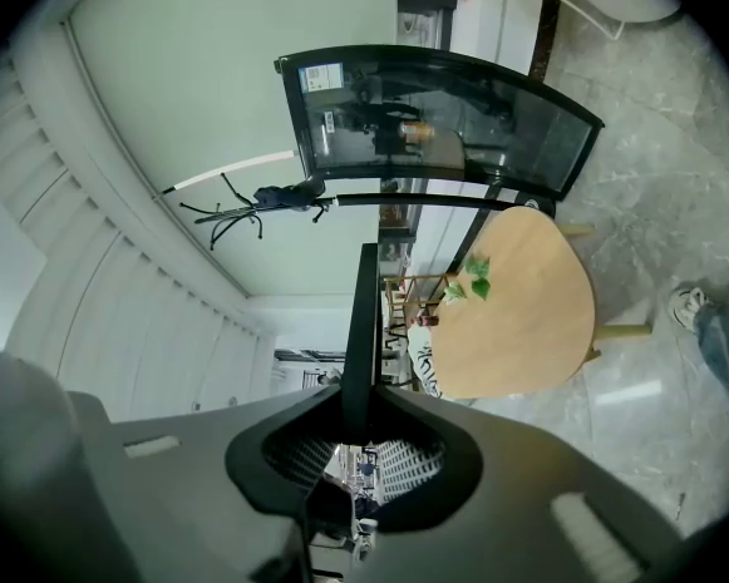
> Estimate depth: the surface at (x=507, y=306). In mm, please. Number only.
475
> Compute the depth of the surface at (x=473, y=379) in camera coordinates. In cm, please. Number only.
63.6
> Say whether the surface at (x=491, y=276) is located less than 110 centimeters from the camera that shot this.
Yep
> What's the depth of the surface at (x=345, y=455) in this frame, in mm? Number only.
4408
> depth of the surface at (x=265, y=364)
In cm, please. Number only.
296.9
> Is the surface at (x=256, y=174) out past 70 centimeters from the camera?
Yep
